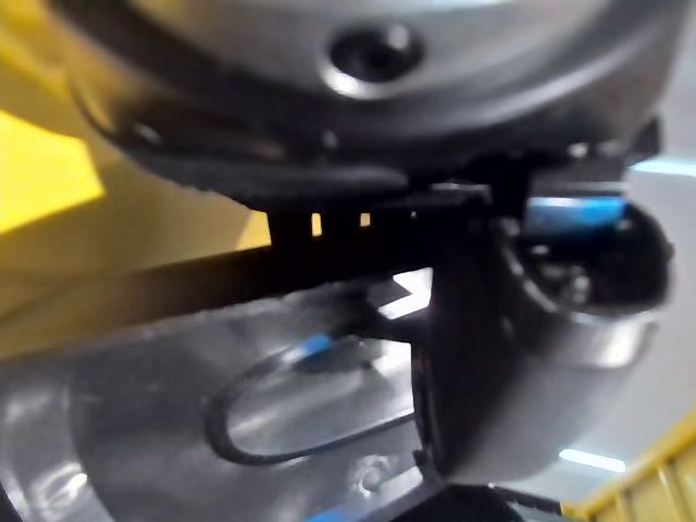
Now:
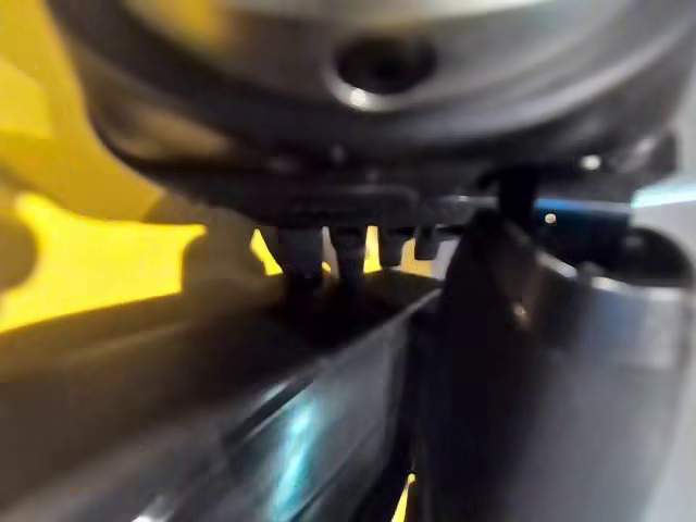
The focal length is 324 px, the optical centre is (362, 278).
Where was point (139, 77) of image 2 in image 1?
on the gripper
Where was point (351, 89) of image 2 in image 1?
moved
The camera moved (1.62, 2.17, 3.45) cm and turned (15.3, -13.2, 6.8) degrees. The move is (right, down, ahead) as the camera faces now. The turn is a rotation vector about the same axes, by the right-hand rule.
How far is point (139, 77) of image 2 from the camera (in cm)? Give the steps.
In image 1: it moves with the camera, so can't triangulate
Depth by eye ≈ 3.9 cm
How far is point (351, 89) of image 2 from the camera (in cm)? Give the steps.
In image 1: it moved, so can't triangulate
Depth by eye ≈ 4.0 cm
